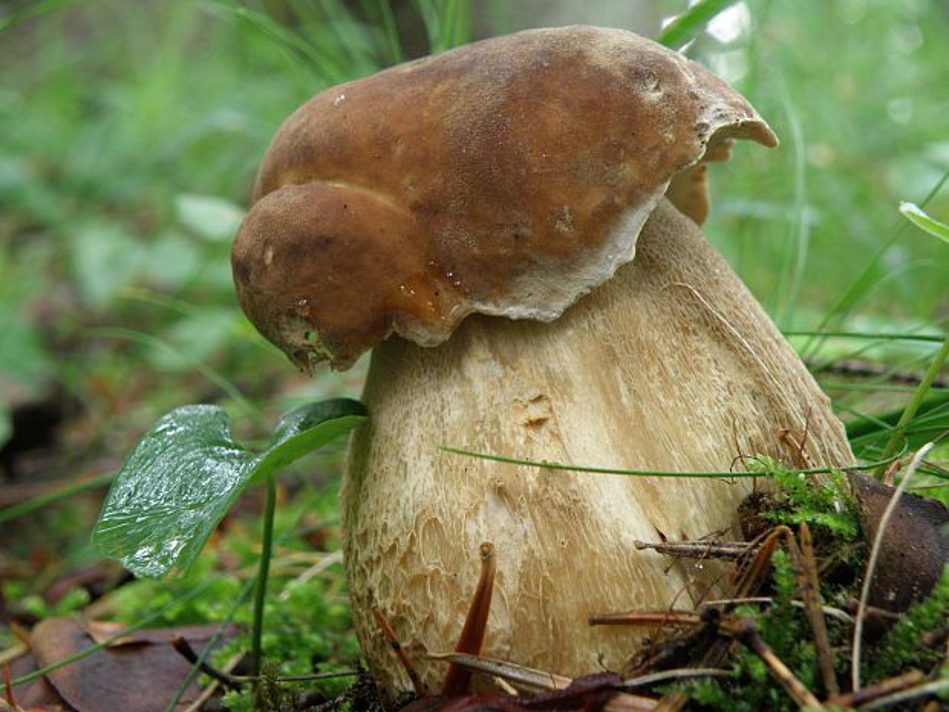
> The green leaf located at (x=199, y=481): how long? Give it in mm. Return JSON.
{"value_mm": 47}
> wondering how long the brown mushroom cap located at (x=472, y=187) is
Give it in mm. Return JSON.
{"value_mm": 84}
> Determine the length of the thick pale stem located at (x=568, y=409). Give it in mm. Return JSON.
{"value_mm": 82}
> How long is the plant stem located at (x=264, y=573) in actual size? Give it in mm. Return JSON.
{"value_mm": 36}
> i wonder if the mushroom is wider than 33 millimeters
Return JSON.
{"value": true}
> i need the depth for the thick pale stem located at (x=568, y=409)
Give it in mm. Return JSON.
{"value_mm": 210}
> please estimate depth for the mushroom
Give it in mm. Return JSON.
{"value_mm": 213}
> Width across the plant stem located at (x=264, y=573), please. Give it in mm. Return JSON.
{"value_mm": 2}
